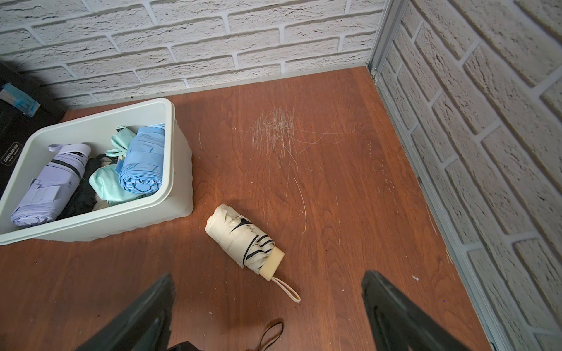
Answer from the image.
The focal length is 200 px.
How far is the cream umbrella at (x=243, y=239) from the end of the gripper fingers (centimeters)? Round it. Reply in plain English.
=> About 27 centimeters.
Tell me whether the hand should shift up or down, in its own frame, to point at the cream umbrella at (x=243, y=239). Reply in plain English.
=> Shift down.
